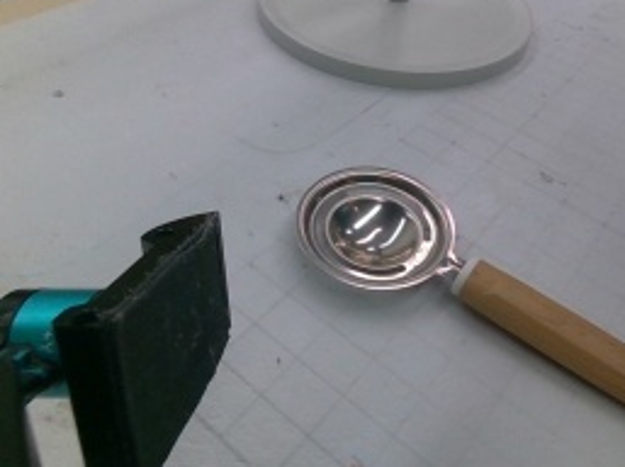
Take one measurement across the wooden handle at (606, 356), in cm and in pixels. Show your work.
Physical size: about 1.9 cm
Edge pixels: (592, 381), (617, 340)
Apparent size = sqrt((617 - 592)^2 + (381 - 340)^2) = 48 px
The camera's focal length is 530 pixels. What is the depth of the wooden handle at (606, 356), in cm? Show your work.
Distance from the camera = focal length * physical size / apparent size = 530 * 1.9 / 48 = 21.0 cm
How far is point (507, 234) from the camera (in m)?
0.26
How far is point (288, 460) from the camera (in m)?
0.18
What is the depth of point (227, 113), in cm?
30.5
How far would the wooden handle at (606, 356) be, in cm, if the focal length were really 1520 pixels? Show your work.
Distance from the camera = focal length * physical size / apparent size = 1520 * 1.9 / 48 = 60.2 cm
